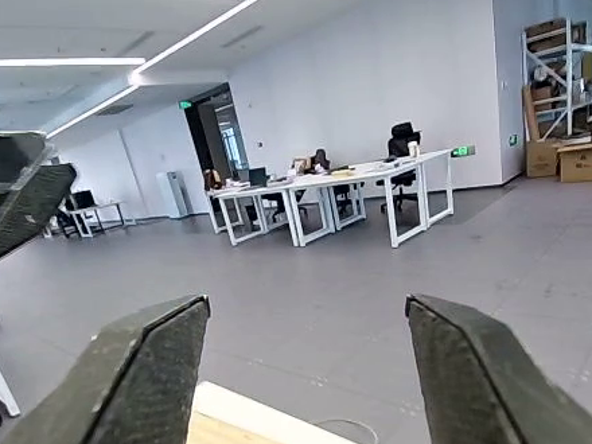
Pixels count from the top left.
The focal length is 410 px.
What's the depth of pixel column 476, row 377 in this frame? It's 60 millimetres away.
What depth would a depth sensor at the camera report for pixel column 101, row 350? About 66 millimetres.
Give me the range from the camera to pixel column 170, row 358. The camera is 75 millimetres from pixel column 170, row 358.
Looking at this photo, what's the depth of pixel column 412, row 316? The camera is 94 millimetres from pixel column 412, row 316.
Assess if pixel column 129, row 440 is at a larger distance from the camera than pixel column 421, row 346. no
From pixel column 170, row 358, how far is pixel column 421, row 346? Close to 54 millimetres.
